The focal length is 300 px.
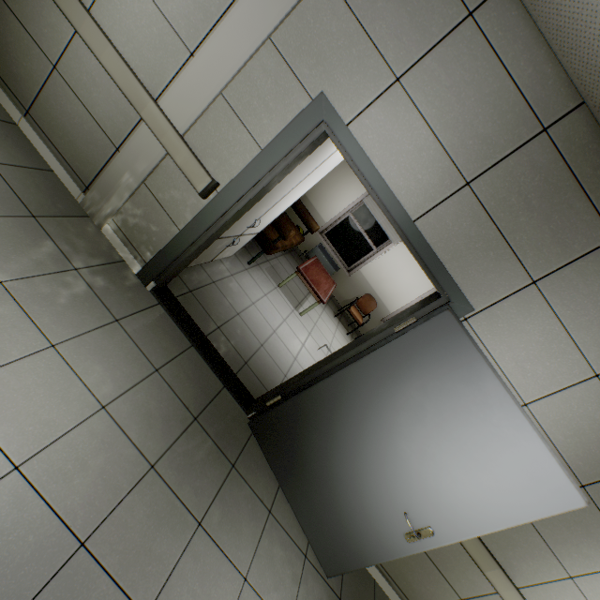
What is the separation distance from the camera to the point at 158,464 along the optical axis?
2.01m

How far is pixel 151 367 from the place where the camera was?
2.37m

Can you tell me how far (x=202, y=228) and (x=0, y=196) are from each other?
1.40m

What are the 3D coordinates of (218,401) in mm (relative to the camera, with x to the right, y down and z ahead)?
(-739, 927, 2734)

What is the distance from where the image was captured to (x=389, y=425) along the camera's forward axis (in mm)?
2312

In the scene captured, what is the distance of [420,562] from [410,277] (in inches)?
210

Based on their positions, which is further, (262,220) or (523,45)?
(262,220)

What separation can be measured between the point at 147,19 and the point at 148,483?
10.6 ft

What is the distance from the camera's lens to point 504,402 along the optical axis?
2.01 m

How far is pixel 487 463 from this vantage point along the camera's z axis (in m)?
2.06

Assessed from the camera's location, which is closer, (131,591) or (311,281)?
(131,591)

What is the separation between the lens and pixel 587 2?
1.38m

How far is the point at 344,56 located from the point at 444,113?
2.49 ft

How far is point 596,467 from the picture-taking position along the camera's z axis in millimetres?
2270

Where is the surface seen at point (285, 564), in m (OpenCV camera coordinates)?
(-0.11, 2.07, 2.34)

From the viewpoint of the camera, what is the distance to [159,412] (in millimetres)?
2223

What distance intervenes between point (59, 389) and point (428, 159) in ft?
9.01

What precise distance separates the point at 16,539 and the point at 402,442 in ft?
7.38

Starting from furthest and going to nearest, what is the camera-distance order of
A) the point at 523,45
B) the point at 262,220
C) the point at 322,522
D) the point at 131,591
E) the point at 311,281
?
the point at 311,281 → the point at 262,220 → the point at 322,522 → the point at 523,45 → the point at 131,591

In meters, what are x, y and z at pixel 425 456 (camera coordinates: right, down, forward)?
(0.92, 1.15, 2.22)

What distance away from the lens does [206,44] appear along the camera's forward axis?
84.0 inches

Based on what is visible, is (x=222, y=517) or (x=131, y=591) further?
(x=222, y=517)

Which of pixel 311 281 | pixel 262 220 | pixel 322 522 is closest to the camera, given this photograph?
pixel 322 522
